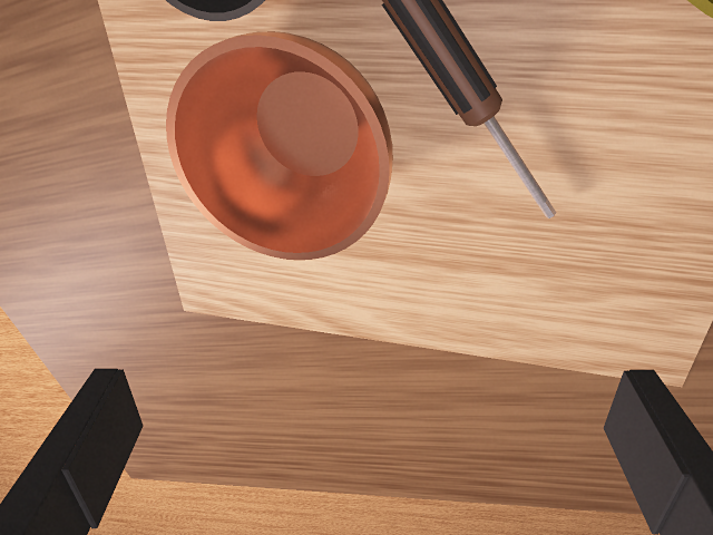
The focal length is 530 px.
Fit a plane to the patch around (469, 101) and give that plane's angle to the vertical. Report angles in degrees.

82 degrees.

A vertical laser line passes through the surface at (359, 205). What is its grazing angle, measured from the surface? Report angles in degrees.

20 degrees.

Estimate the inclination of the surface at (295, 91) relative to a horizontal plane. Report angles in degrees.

0 degrees.

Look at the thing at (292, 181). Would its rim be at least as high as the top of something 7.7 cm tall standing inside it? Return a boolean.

False

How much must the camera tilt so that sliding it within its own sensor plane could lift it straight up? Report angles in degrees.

52 degrees.

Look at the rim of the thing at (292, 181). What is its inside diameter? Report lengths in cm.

10.6 cm.

